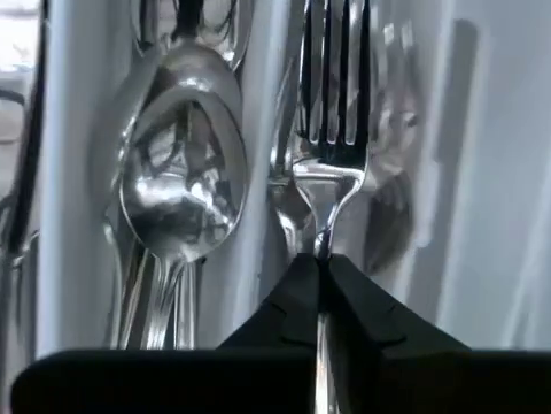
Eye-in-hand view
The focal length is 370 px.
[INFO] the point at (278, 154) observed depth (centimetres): 12
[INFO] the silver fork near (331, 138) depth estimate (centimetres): 12
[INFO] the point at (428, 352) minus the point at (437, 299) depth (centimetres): -10
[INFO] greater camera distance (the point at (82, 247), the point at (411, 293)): point at (411, 293)
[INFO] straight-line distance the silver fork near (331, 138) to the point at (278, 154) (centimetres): 2
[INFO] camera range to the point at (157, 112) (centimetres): 11
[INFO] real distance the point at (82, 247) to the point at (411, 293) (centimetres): 12
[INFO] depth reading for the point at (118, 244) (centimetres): 12
